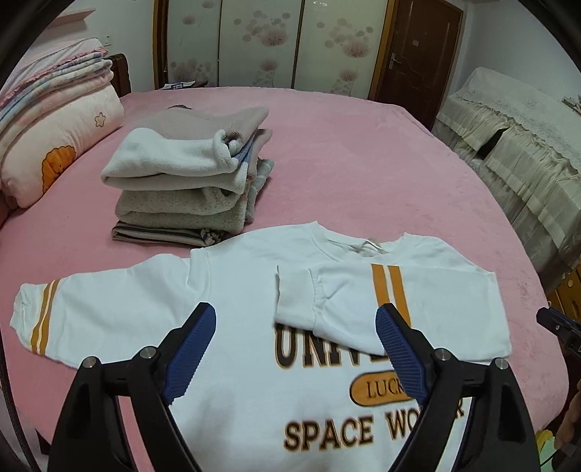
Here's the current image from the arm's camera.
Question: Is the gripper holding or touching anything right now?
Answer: The grippers don't appear to be holding anything; their jaws are open above the white garment.

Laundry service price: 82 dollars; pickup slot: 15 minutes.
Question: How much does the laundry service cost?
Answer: The laundry service costs 82 dollars.

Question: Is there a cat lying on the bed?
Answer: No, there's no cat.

Question: So how far away from us is the pink bed at pixel (x=350, y=151) in this picture?
Answer: 618 mm.

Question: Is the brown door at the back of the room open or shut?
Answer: The brown door looks shut.

